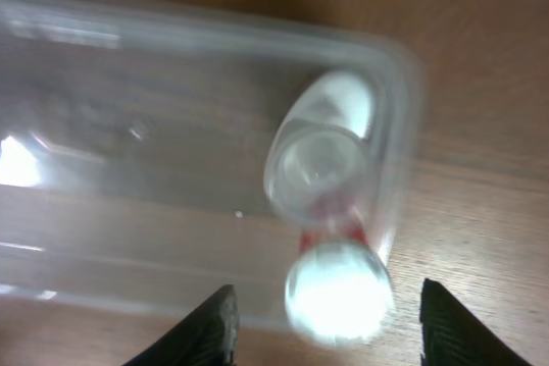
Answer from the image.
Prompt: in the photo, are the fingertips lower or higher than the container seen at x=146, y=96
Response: lower

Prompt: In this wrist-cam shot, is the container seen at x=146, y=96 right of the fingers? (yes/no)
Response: no

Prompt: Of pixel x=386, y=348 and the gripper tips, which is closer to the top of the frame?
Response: the gripper tips

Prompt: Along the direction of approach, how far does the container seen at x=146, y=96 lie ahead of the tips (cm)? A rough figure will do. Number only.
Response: 16

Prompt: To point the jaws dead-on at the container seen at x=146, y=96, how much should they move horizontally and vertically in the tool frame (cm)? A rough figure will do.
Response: left 12, up 3

